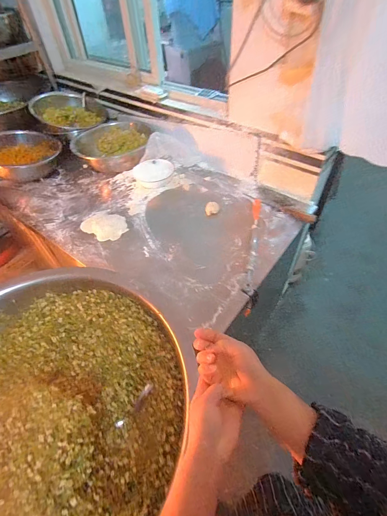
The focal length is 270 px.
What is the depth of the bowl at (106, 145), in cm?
126.3
